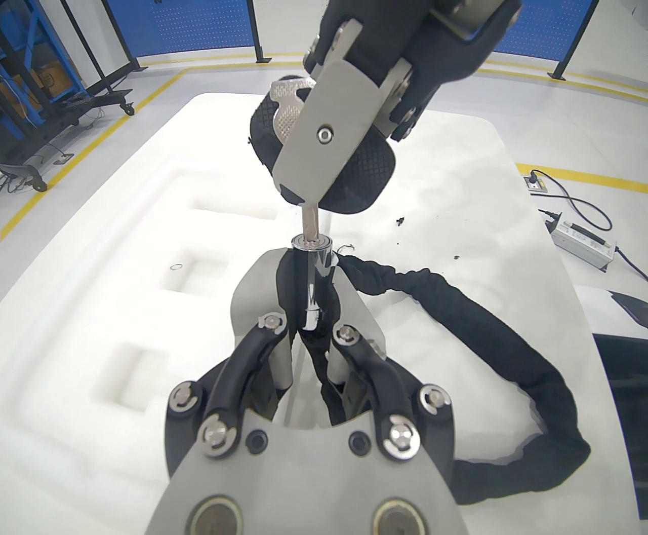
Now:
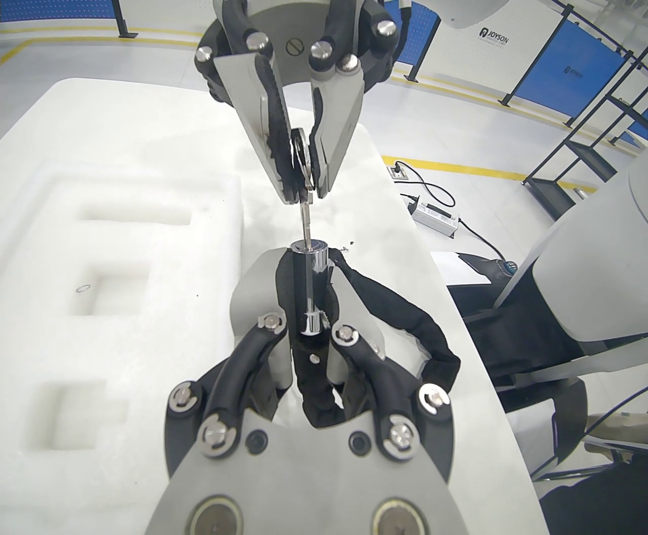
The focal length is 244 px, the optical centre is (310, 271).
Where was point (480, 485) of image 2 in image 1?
out of view
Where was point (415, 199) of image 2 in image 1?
[555, 217]
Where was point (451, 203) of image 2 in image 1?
[606, 227]
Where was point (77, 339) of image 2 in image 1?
[160, 310]
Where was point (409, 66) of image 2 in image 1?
[554, 62]
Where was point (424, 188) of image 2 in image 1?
[569, 204]
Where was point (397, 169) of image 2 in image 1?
[532, 179]
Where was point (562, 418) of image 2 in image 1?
out of view
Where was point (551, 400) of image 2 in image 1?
out of view
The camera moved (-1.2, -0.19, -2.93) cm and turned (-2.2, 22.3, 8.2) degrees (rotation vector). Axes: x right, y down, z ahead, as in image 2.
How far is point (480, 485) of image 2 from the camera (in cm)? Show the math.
Match in image 1: out of view, so can't triangulate
Depth by eye ≈ 19.6 cm
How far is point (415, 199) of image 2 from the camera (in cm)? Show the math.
Match in image 1: (555, 217)
Lens distortion: too large to triangulate
Depth by eye ≈ 137.8 cm
